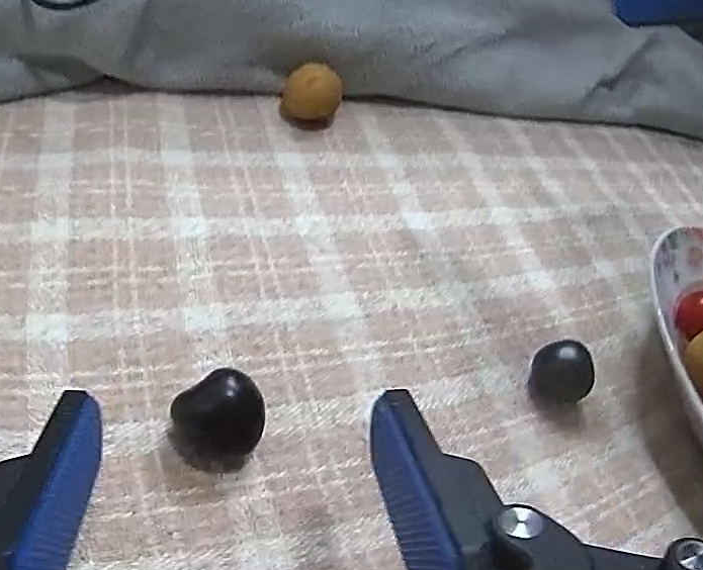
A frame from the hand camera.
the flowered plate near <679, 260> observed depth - 269 mm.
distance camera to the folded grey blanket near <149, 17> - 231 mm.
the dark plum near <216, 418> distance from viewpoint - 154 mm.
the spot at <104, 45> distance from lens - 230 mm.
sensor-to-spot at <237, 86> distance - 274 mm.
